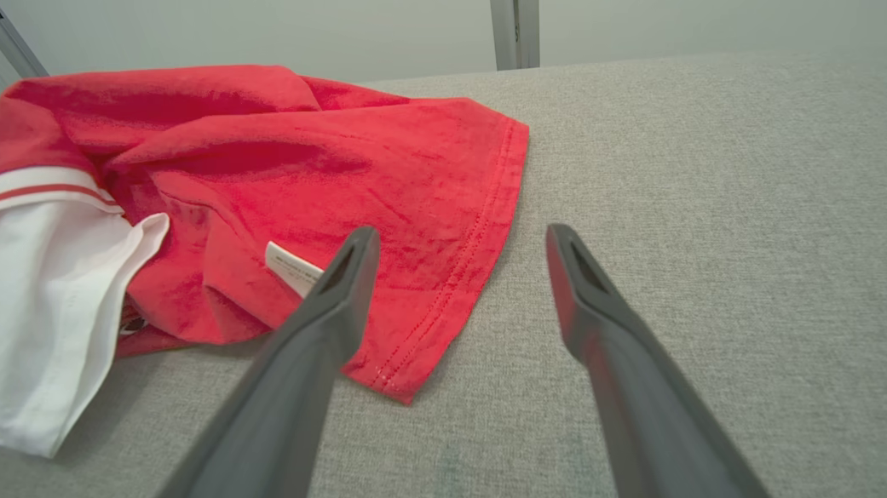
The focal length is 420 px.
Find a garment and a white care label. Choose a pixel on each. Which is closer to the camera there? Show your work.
Garment: pixel (282, 157), depth ≈ 21.4 cm
White care label: pixel (294, 268), depth ≈ 17.7 cm
Comparison: 17.7 < 21.4
Answer: white care label
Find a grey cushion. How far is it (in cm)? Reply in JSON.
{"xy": [767, 181], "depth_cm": 23.6}
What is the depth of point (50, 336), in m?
0.185
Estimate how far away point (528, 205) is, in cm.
24.9
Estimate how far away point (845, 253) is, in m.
0.194
